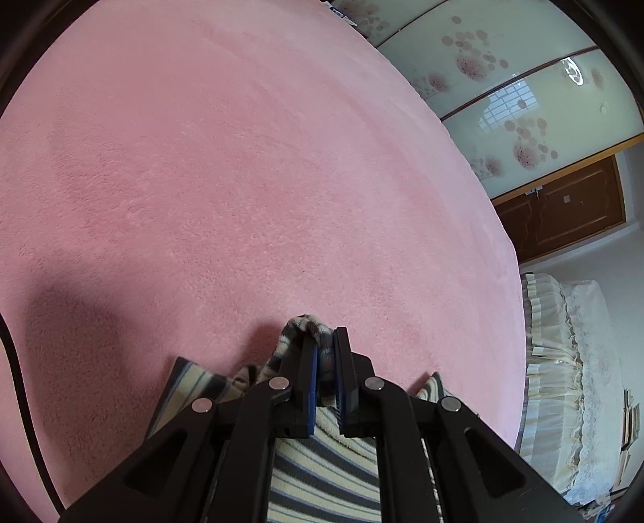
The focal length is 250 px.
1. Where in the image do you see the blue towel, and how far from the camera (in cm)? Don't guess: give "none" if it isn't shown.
none
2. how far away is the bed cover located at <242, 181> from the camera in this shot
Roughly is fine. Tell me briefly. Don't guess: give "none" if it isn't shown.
About 16 cm from the camera.
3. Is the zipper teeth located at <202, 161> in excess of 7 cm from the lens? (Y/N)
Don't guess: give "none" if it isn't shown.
none
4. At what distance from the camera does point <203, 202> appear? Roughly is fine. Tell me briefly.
13 cm or so.
